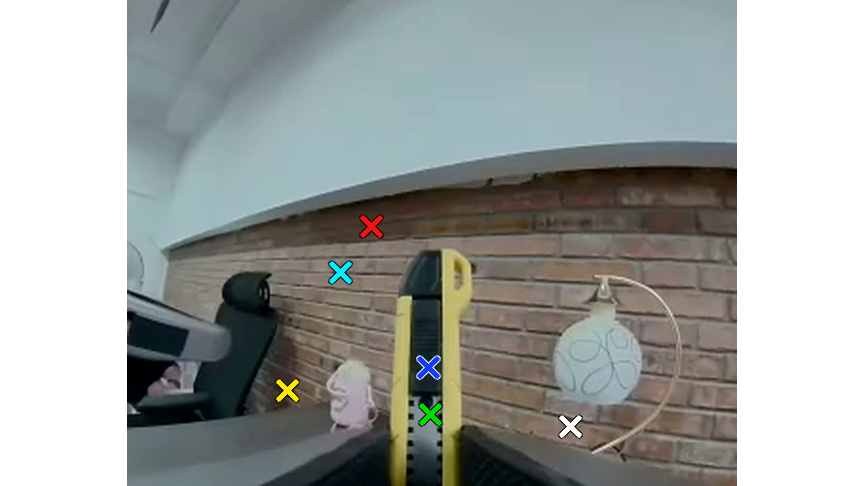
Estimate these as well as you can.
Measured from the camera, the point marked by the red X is 38.0 inches away.
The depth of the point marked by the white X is 19.5 inches.
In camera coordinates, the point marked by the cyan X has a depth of 39.2 inches.
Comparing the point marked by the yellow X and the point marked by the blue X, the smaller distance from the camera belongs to the point marked by the blue X.
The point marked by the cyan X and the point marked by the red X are 7.9 inches apart.
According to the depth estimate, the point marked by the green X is 3.9 inches from the camera.
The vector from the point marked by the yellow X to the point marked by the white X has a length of 41.4 inches.
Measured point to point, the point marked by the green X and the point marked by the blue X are 0.7 inches apart.
